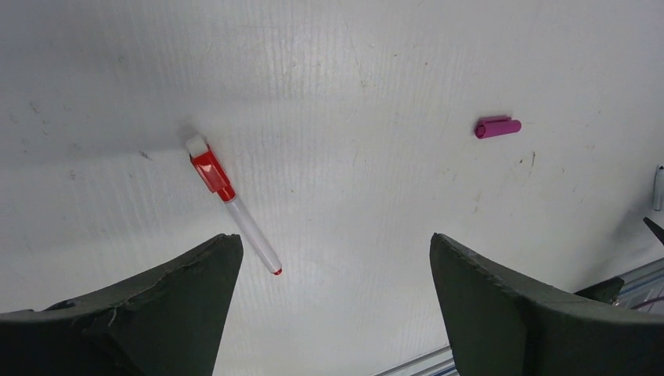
### If you use the red cap at (x=206, y=164) as a reference, is the magenta cap at (x=494, y=125) on the left or the right in the photo?
right

### Would moving the gripper ahead by 0.07 metres leave its fingertips short of the magenta cap at (x=494, y=125)? (yes/no)
yes

### do the fingertips overshoot the red cap at (x=206, y=164) when the gripper goes 0.02 metres forward? (yes/no)
no

